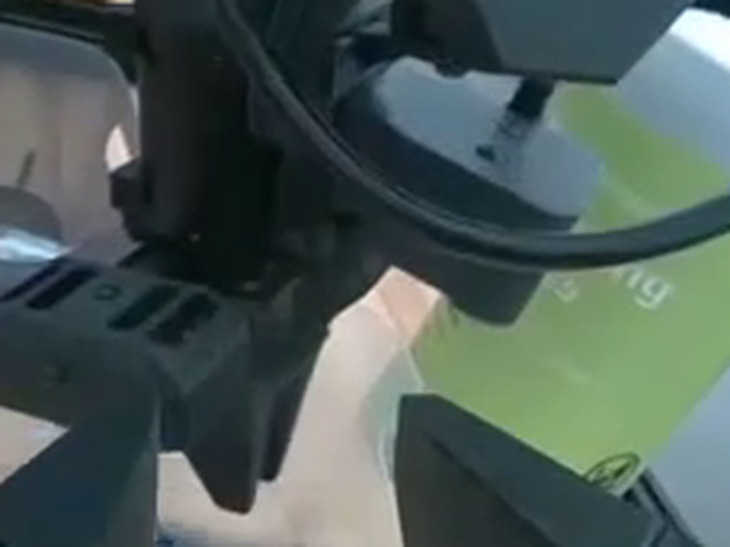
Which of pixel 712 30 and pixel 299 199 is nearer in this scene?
pixel 299 199

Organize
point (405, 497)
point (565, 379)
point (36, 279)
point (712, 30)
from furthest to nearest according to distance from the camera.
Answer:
point (565, 379), point (712, 30), point (36, 279), point (405, 497)

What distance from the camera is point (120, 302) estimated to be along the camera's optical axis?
0.699ft

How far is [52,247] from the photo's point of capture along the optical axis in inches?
16.63

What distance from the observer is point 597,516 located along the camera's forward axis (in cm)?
7.9

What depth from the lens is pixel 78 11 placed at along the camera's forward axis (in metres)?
0.641

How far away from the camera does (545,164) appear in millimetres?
252

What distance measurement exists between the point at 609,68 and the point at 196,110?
0.307 feet

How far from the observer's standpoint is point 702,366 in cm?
38.4

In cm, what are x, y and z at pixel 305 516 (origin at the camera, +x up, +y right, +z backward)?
(-9.3, -2.4, -40.3)

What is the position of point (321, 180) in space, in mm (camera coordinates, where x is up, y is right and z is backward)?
(22, -11, -243)

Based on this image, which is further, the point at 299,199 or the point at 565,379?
the point at 565,379

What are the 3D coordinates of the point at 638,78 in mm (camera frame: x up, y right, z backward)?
(62, 85, -345)

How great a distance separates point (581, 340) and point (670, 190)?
2.46 inches

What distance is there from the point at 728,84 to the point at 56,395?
22.7cm

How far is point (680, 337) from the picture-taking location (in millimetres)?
372

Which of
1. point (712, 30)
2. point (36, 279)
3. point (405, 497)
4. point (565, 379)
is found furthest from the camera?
point (565, 379)

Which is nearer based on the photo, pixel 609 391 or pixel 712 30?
pixel 712 30

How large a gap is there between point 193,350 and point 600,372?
214mm

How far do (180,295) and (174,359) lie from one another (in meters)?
0.025

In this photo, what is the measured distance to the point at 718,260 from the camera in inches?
13.94

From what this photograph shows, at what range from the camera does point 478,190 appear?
0.234 metres

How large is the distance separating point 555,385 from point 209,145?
0.193m
